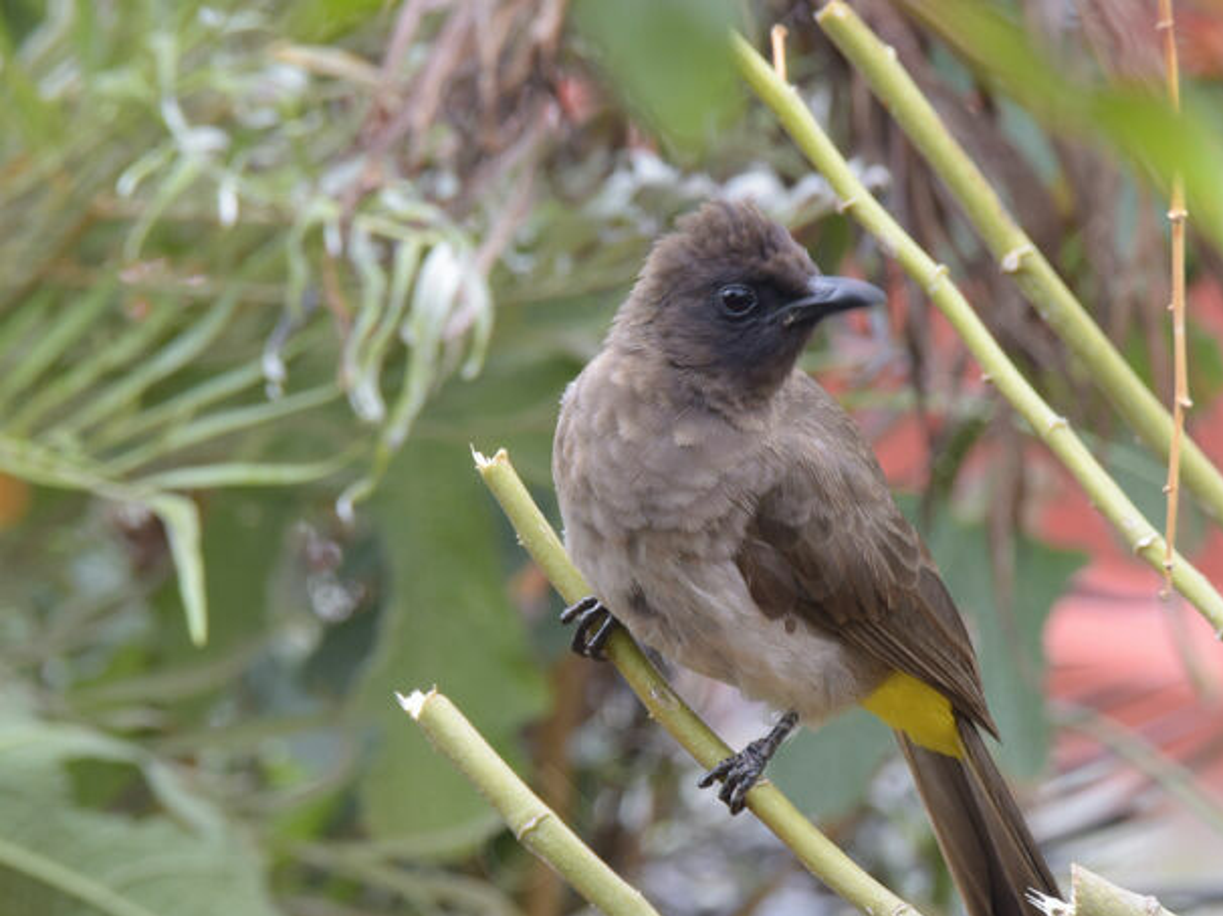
Tell me the distance between the green leaf at (442, 646) and the bulbul at (784, 553). Round it. Don't use digits.
nine centimetres

